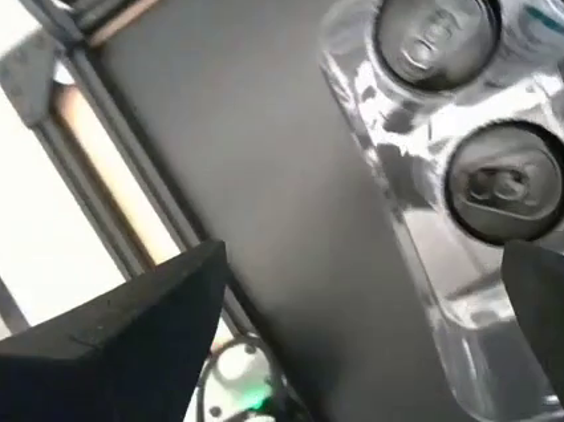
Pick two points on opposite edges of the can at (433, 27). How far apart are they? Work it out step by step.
Real size ~ 5.1 cm
Endpoints: (379, 9), (496, 48)
Size in the image = sqrt((496 - 379)**2 + (48 - 9)**2) = 123 px
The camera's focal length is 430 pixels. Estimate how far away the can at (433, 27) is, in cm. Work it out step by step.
Depth = focal length * real size / size in the image = 430 * 5.1 / 123 = 17.8 cm
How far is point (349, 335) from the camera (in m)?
0.356
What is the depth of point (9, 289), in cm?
38.2
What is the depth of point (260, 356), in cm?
33.9
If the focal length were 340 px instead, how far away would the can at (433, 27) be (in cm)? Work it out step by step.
Depth = focal length * real size / size in the image = 340 * 5.1 / 123 = 14.1 cm
